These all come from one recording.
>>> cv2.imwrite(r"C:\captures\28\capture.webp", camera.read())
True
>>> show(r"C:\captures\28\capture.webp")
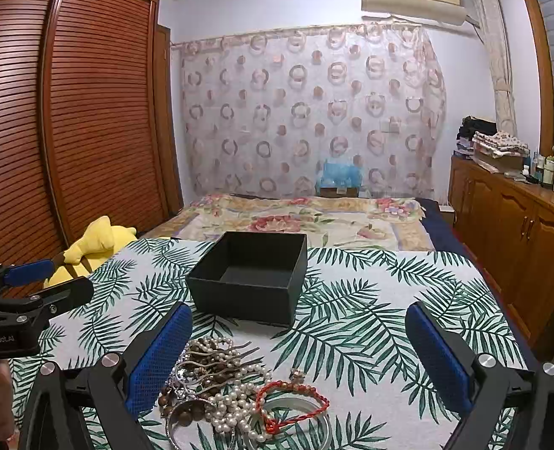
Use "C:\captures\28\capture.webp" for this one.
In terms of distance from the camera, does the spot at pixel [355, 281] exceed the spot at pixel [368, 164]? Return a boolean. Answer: false
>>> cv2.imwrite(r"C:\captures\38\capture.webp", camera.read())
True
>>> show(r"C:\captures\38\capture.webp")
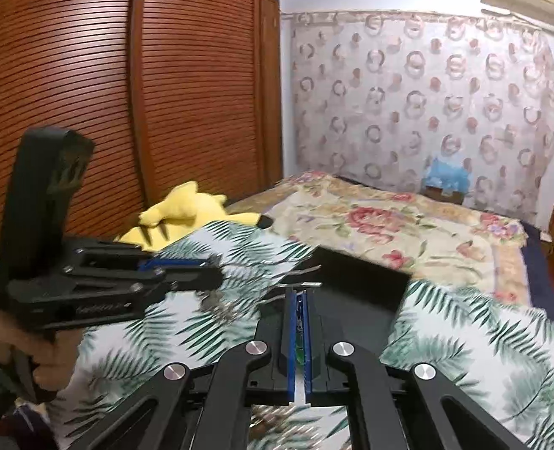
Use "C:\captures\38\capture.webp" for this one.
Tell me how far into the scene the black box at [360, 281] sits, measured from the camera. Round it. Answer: 0.31 m
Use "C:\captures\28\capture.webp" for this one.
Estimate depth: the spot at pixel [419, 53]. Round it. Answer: 1.54 m
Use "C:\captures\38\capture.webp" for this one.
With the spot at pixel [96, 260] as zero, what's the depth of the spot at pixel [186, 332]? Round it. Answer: 0.13 m
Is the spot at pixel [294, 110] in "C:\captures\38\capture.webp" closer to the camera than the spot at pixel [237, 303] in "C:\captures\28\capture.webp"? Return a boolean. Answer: false
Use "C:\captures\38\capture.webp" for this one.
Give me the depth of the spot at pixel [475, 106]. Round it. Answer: 1.33 m
